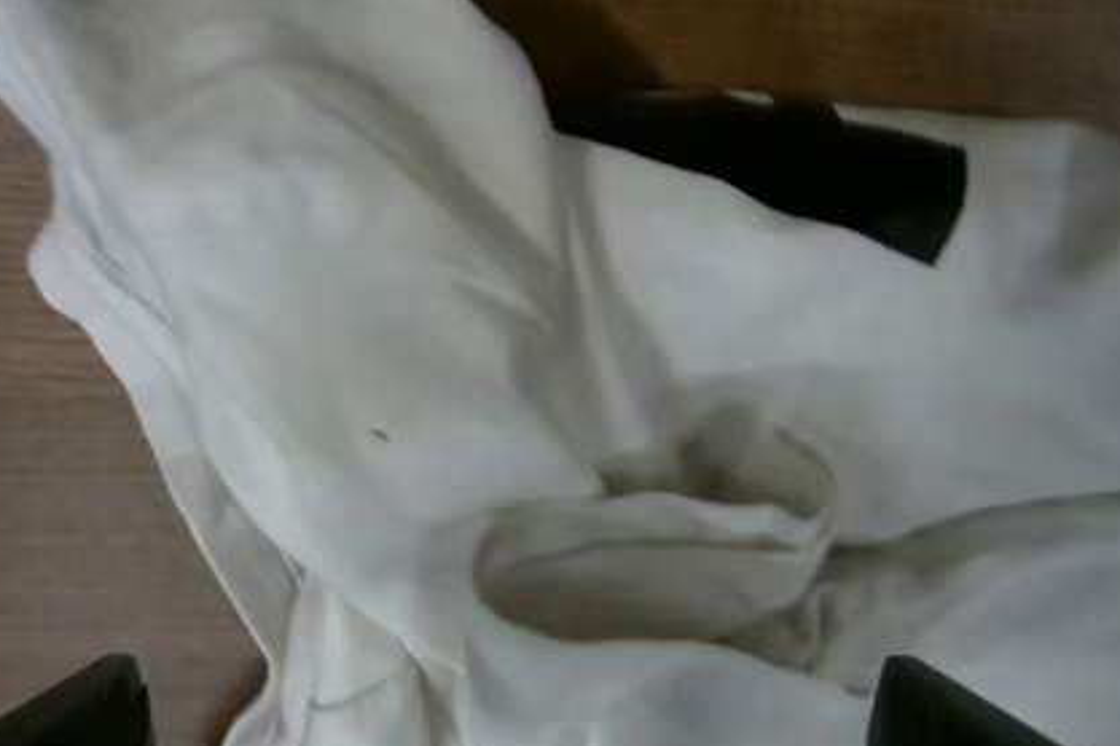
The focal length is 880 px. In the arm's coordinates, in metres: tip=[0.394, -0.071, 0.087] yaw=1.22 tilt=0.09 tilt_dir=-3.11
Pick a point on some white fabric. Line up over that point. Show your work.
White fabric: pixel (584, 425)
Spot straight below the gripper: (518, 546)
Offset right in the image ≈ 0.008 m
Offset up in the image ≈ 0.018 m
Image right, in the arm's axes = (cos(yaw), sin(yaw)) = (cos(1.22), sin(1.22)) = (0.344, 0.939)
Image up, in the arm's axes = (-sin(yaw), cos(yaw)) = (-0.939, 0.344)
Move = offset right · image right + offset up · image up = 0.008 · (0.344, 0.939) + 0.018 · (-0.939, 0.344) = (-0.014, 0.014) m
Target = tip + move = (0.394, -0.071) + (-0.014, 0.014) = (0.380, -0.057) m
Distance to move = √((-0.014)² + 0.014²) = 0.01980 m
Already lined up (within 0.02 m)? 0.01980 < 0.02, so yes
